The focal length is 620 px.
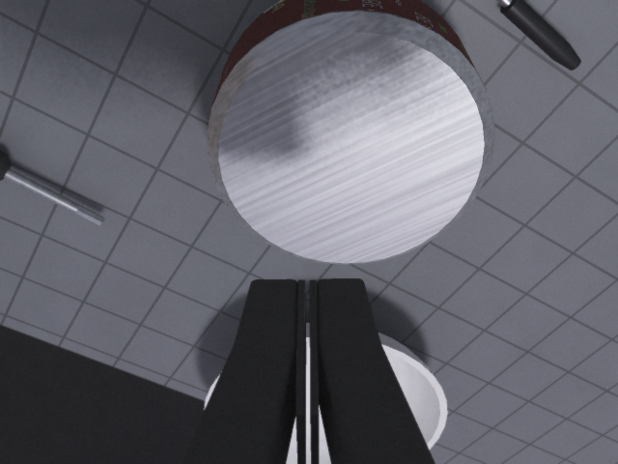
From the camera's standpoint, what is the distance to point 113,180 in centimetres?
22.6

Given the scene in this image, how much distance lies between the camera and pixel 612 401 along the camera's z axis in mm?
302

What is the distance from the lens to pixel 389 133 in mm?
174

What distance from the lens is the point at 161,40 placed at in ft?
0.636

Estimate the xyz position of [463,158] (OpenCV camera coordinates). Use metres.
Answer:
(0.045, -0.021, 0.179)

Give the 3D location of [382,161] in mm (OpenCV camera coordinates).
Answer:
(22, -20, 180)

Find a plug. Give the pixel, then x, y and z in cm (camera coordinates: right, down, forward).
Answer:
(540, 32), at (7.0, -6.0, 18.5)

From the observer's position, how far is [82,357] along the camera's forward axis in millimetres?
1191

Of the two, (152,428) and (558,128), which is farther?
(152,428)

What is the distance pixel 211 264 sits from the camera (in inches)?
9.84

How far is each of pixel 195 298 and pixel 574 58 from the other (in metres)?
0.169

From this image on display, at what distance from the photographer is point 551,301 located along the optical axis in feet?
0.858

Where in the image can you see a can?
(349,129)

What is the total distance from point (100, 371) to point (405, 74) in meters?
1.183

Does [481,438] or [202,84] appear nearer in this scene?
[202,84]

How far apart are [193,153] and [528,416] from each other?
0.701ft

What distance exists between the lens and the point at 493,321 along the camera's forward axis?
0.882 ft

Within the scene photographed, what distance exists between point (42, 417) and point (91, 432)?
0.353 feet

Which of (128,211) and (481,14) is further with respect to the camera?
(128,211)
